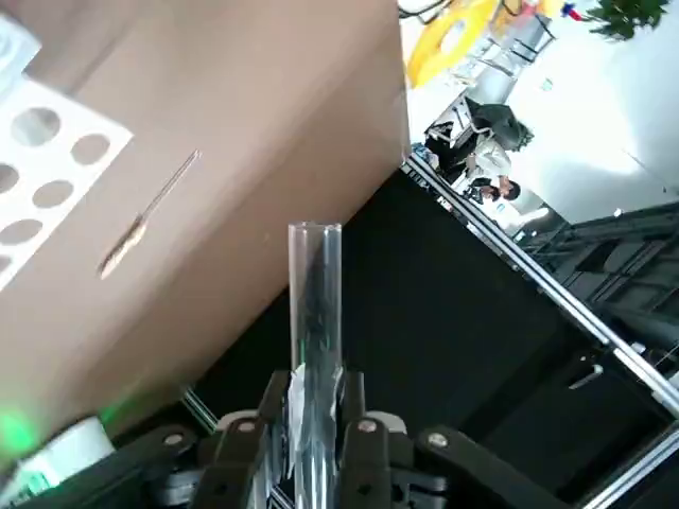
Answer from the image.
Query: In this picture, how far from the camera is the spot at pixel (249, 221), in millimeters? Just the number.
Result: 736
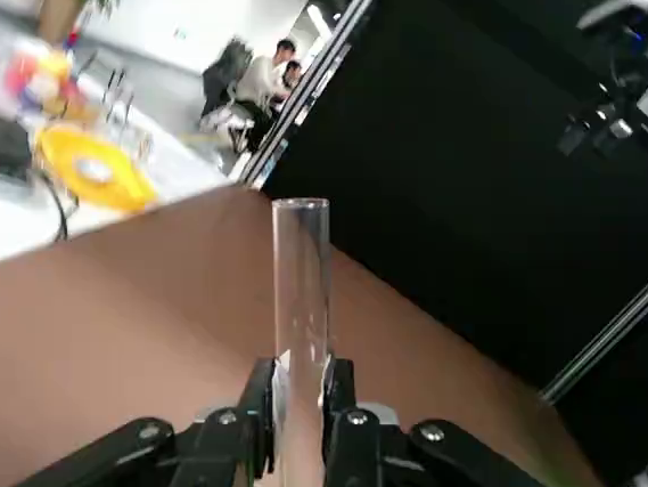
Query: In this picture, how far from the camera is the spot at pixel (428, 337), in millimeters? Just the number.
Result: 1180
